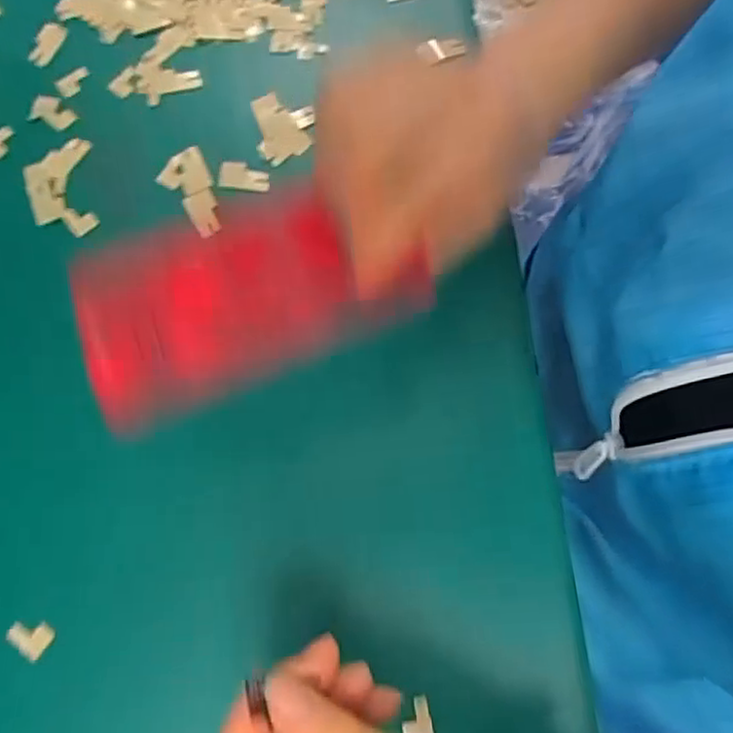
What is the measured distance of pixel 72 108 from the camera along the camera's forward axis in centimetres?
38.8

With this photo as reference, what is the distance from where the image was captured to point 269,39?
15.77 inches

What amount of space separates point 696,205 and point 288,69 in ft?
0.834

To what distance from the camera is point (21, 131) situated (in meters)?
0.383

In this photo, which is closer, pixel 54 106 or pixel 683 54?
pixel 683 54

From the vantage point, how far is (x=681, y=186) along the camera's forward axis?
24.8 cm

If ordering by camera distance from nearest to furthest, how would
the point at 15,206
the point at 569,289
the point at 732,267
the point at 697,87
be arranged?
the point at 732,267 < the point at 697,87 < the point at 569,289 < the point at 15,206

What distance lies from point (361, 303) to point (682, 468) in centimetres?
12.5

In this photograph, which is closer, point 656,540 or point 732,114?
point 732,114

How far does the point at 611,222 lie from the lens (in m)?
0.288

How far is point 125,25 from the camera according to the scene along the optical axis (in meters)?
0.402

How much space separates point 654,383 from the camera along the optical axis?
228mm

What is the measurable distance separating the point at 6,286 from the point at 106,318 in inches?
6.66

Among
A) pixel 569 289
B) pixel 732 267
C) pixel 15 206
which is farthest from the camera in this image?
pixel 15 206

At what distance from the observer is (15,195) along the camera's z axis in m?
0.377

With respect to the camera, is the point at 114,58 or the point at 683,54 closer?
the point at 683,54

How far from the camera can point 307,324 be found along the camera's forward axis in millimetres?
238

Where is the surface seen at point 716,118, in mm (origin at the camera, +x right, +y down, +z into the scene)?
(121, -86, 236)

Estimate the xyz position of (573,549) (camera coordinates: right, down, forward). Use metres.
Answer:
(0.103, 0.091, 0.342)

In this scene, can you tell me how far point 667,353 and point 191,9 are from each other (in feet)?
1.126

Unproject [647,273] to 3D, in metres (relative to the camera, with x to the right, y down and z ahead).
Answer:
(0.106, -0.035, 0.257)

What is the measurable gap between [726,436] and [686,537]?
5.2 centimetres

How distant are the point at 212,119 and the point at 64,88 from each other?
9.1 cm
